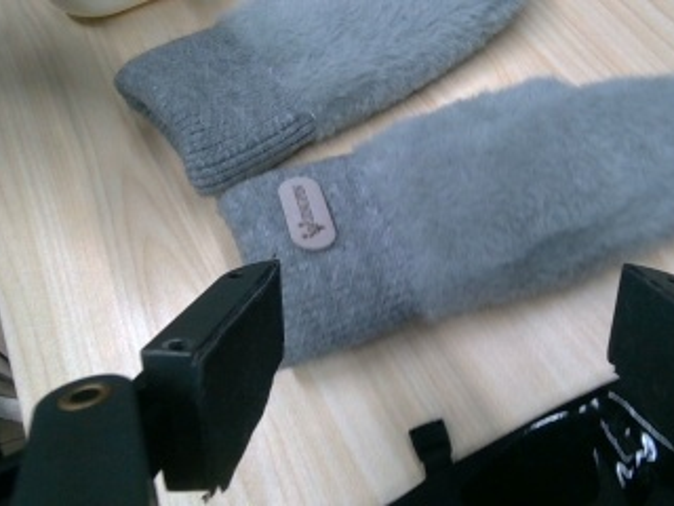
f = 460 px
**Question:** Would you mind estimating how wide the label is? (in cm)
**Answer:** 1.6

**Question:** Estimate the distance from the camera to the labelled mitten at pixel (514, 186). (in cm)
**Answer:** 17.5

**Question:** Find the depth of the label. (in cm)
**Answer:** 17.2

